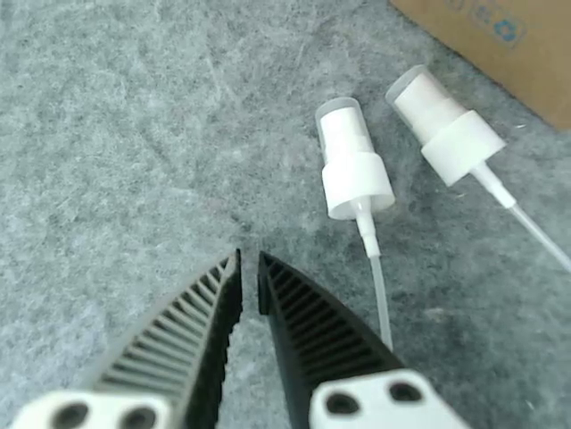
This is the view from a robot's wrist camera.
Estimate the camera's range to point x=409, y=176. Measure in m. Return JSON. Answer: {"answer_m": 0.139}
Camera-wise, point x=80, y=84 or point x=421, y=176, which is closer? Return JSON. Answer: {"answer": "point x=421, y=176"}
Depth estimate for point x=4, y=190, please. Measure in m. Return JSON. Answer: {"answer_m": 0.158}
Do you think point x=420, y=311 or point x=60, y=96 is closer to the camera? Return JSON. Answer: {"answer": "point x=420, y=311"}
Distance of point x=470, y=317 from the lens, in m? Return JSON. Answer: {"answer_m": 0.129}
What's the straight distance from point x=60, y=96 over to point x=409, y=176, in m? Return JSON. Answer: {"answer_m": 0.139}
